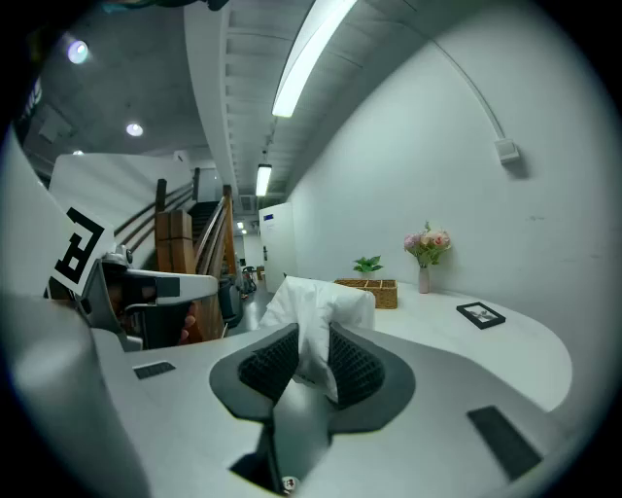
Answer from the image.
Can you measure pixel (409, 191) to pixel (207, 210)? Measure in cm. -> 499
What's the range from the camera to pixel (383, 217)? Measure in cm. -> 102
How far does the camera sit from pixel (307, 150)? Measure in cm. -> 217
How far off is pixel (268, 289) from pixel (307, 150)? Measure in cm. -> 320
